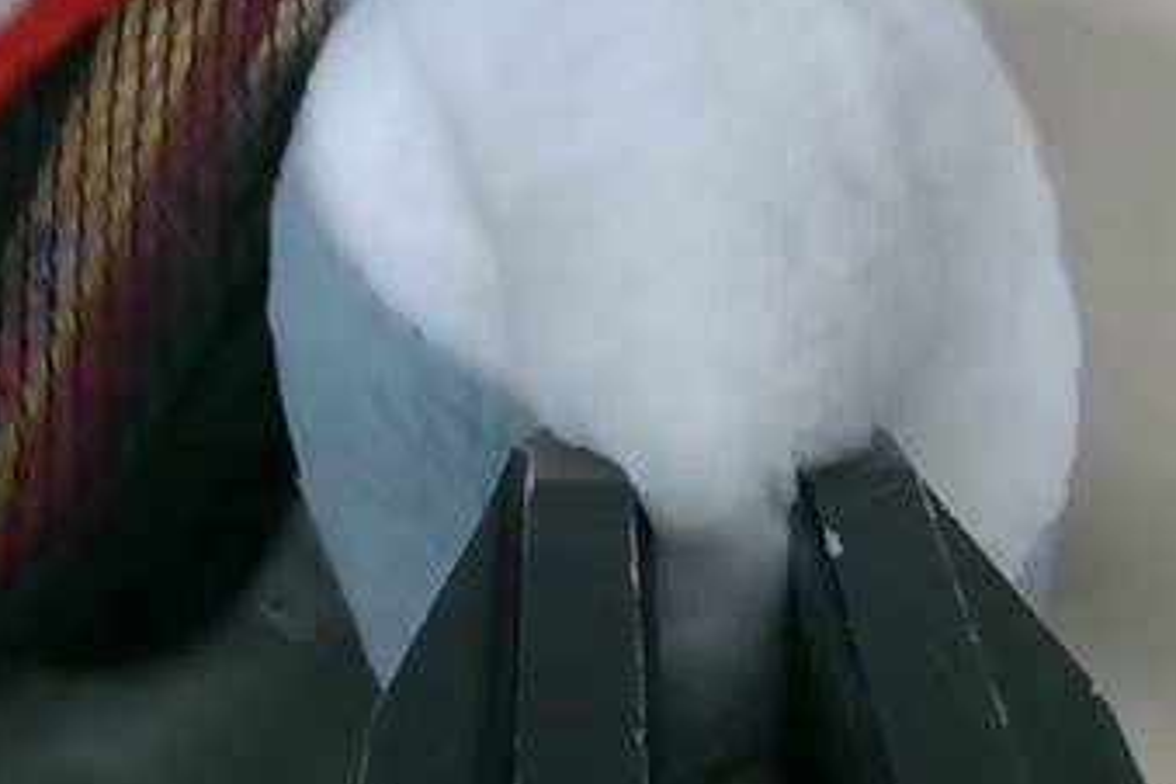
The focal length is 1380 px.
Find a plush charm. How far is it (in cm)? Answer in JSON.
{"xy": [664, 175], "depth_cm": 8.6}
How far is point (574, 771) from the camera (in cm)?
6.2
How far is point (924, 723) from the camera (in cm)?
6.4
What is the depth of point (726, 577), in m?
0.077
